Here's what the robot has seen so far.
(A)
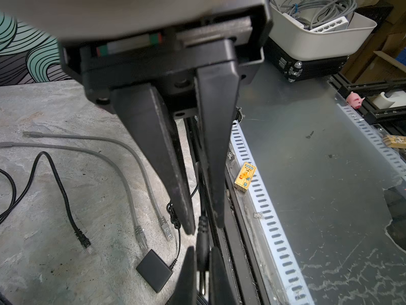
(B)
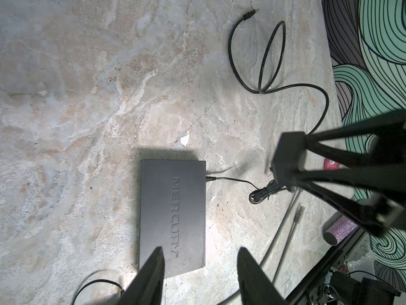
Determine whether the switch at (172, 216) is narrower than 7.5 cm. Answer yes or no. No.
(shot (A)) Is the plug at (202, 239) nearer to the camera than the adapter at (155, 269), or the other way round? The plug.
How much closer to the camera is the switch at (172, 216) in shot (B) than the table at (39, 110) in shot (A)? 22.8 cm.
